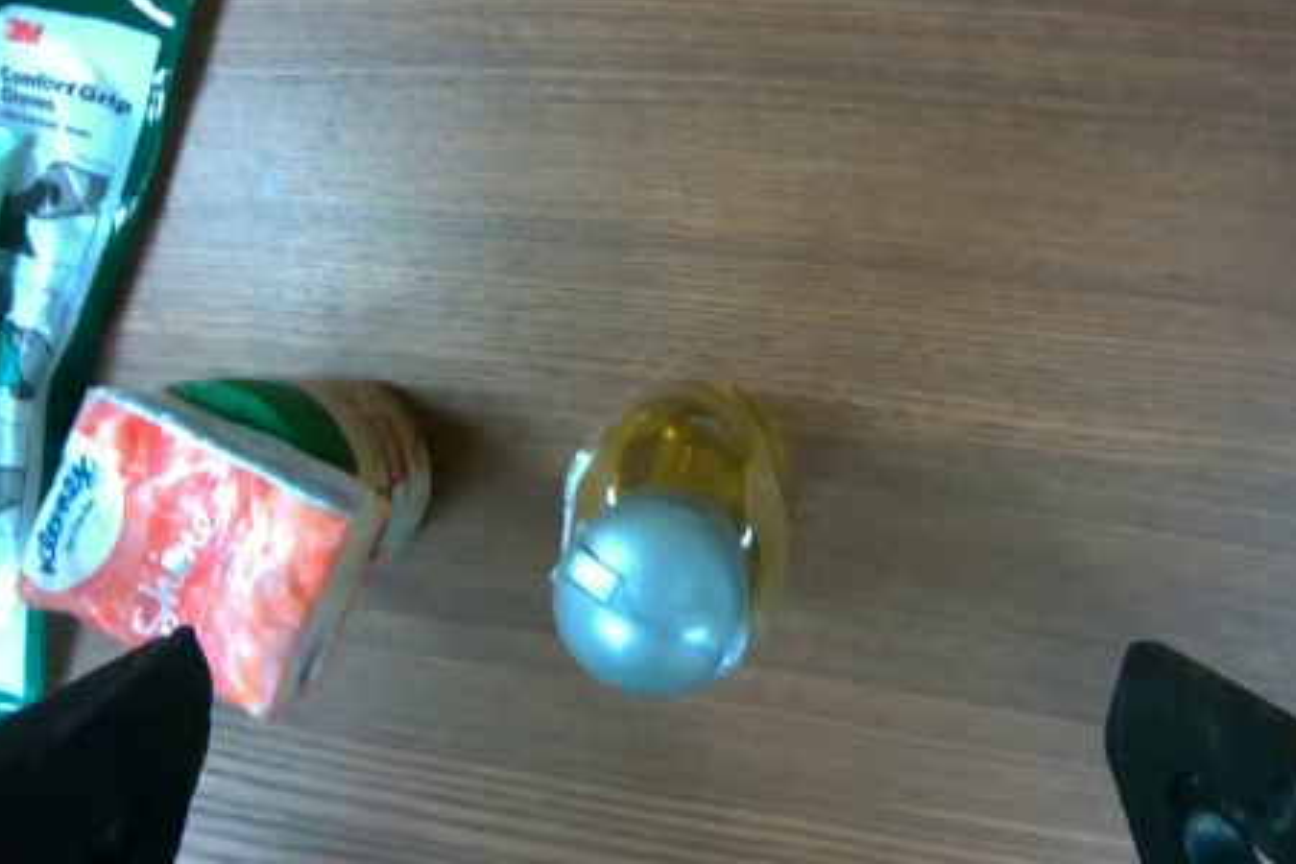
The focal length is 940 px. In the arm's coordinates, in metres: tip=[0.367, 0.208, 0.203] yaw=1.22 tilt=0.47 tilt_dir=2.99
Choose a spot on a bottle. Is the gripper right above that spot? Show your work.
Bottle: pixel (678, 485)
Going straight down, the gripper lands at: (690, 582)
Offset right in the picture ≈ -0.004 m
Offset up in the picture ≈ 0.013 m
Picture right, in the arm's axes = (cos(yaw), sin(yaw)) = (cos(1.22), sin(1.22)) = (0.344, 0.939)
Picture up, in the arm's axes = (-sin(yaw), cos(yaw)) = (-0.939, 0.344)
Move = offset right × picture right + offset up × picture up = -0.004 × (0.344, 0.939) + 0.013 × (-0.939, 0.344) = (-0.014, 0.001) m
New position = tip + move = (0.367, 0.208) + (-0.014, 0.001) = (0.353, 0.209) m
Distance to move = √((-0.014)² + 0.001²) = 0.014 m
Lined up (within 0.02 m)? 0.014 < 0.02, so yes
